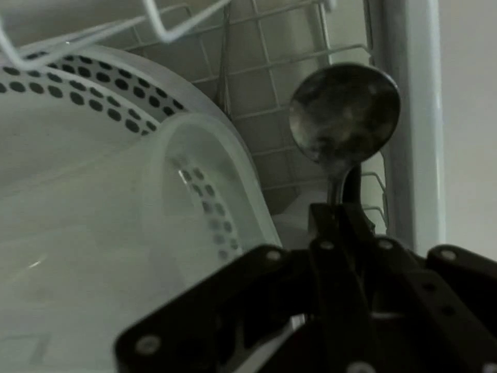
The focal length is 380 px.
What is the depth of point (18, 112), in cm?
23.0
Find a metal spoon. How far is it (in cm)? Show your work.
Location: (346, 100)
Edge pixels: (309, 158), (377, 69)
Size in the image = sqrt((377 - 309)^2 + (158 - 69)^2) = 112 px
True size ≈ 4.5 cm
Distance from the camera = focal length * true size / size in the image = 380 * 4.5 / 112 = 15.3 cm
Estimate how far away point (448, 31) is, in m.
0.270
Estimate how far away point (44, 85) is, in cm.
21.7
